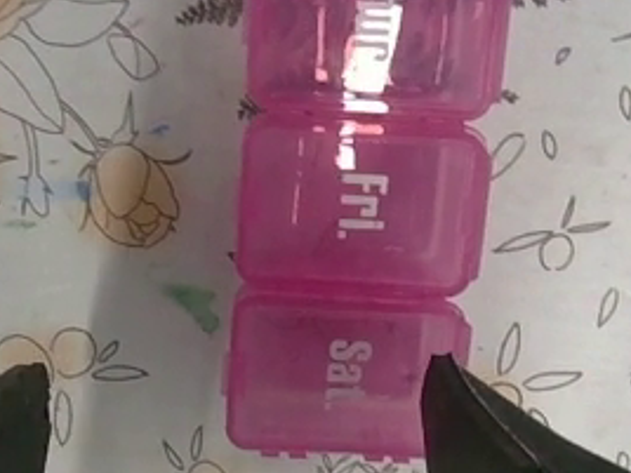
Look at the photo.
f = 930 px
Judging from the image, how far is the surface at (69, 283) from the surface at (319, 76)? [m] Format: JSON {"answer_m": 0.062}
Along the viewing direction, how far away is the surface at (488, 189)? [m] Format: JSON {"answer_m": 0.156}
How far away does the surface at (333, 100) sit from the point where this was shot? [m] Format: JSON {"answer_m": 0.145}
The surface at (436, 424): more than 0.19 m from the lens or not? Format: JSON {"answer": false}
